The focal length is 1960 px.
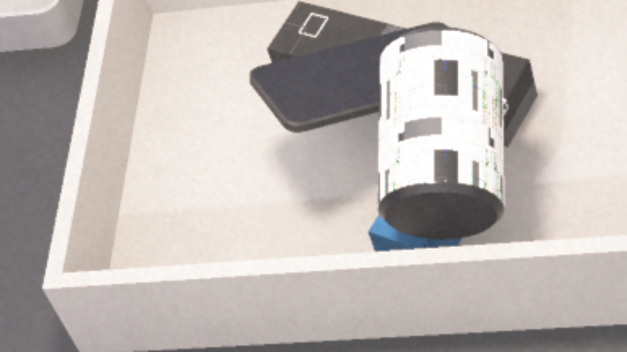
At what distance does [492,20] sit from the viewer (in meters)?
1.342

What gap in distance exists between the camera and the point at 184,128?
1346mm

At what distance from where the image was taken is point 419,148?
1.139 m

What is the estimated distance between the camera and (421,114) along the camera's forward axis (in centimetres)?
114.8

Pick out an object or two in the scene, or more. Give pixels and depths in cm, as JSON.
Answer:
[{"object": "can", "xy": [441, 133], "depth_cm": 114.0}]

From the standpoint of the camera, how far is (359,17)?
4.330 feet

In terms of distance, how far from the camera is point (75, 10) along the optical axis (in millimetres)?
1434

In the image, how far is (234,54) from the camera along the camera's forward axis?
137.8 centimetres

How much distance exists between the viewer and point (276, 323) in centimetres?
120.5
